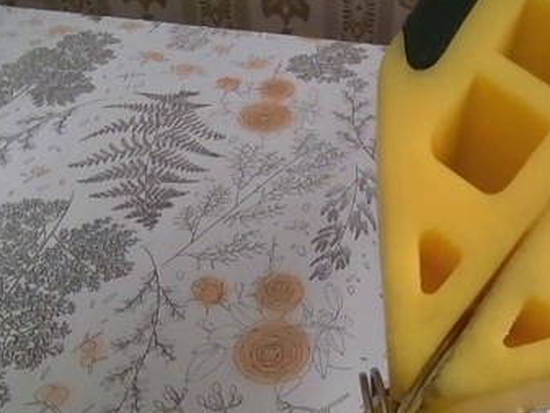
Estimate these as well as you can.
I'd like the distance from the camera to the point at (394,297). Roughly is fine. The distance between the lens and the point at (394,297) is 7 cm.
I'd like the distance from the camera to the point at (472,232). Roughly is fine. The distance between the lens and the point at (472,232) is 6 cm.
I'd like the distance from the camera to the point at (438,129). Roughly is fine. The distance between the lens and the point at (438,129) is 7 cm.
